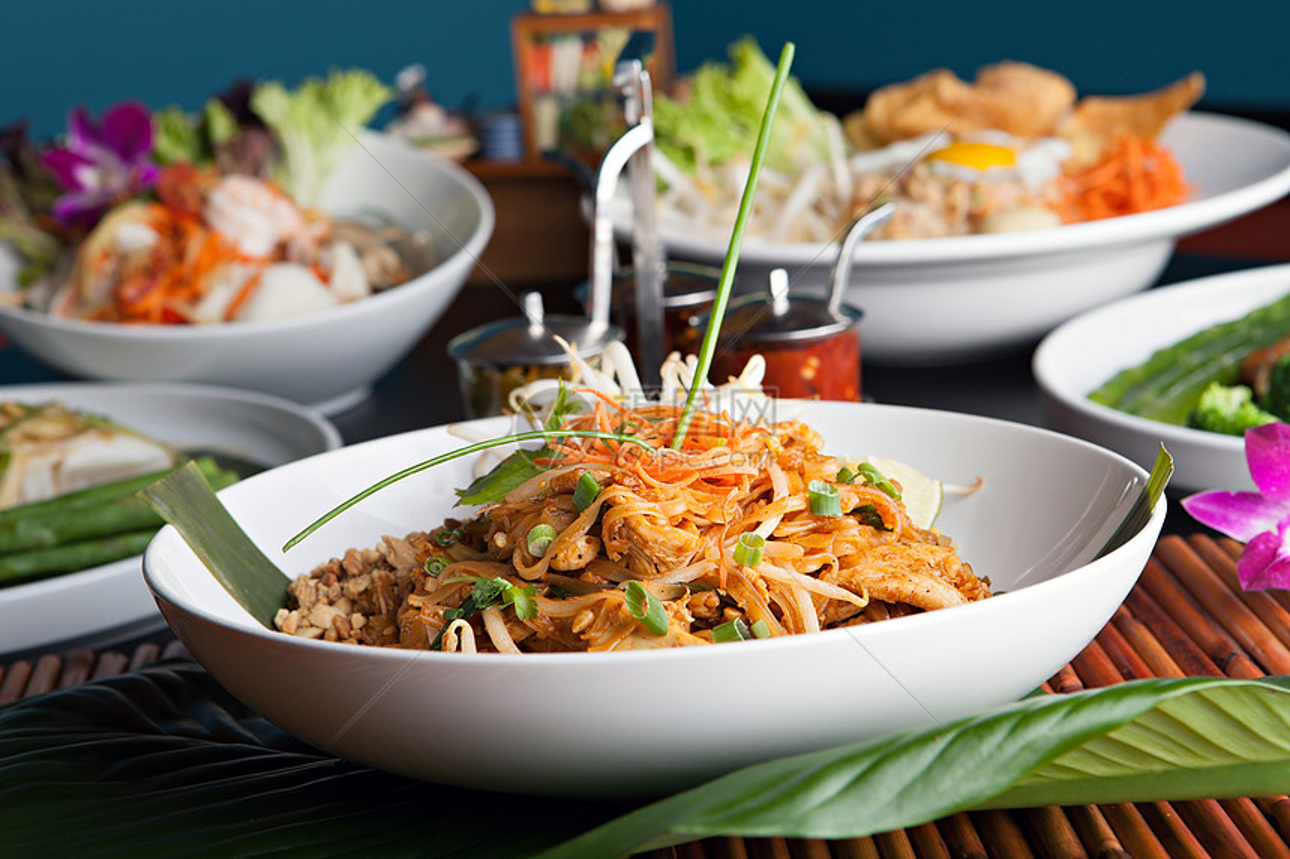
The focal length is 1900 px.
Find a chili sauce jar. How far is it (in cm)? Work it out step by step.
Position in the image: (791, 344)
Opposite edges: (698, 320), (860, 362)
Span in pixels = √((860 - 698)² + (362 - 320)²) = 167 px
Actual span ≈ 6.0 cm
Distance from the camera = focal length · actual span / span in pixels = 1900 · 6.0 / 167 = 68.3 cm
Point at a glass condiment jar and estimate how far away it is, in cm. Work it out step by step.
Position in the image: (521, 354)
Opposite edges: (458, 380), (614, 326)
Span in pixels = √((614 - 458)² + (380 - 326)²) = 165 px
Actual span ≈ 6.0 cm
Distance from the camera = focal length · actual span / span in pixels = 1900 · 6.0 / 165 = 69.1 cm
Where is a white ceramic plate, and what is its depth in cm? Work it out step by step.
Position in the image: (677, 687)
Opposite edges: (204, 664), (1142, 567)
Span in pixels = √((1142 - 204)² + (664 - 567)²) = 943 px
Actual span ≈ 22.8 cm
Distance from the camera = focal length · actual span / span in pixels = 1900 · 22.8 / 943 = 45.9 cm
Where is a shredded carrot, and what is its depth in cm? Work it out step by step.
Position in the image: (1124, 182)
Opposite edges: (1061, 200), (1181, 167)
Span in pixels = √((1181 - 1061)² + (200 - 167)²) = 124 px
Actual span ≈ 6.3 cm
Distance from the camera = focal length · actual span / span in pixels = 1900 · 6.3 / 124 = 96.5 cm
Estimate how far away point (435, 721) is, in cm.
45.3
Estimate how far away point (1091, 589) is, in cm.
46.9
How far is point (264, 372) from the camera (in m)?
0.85
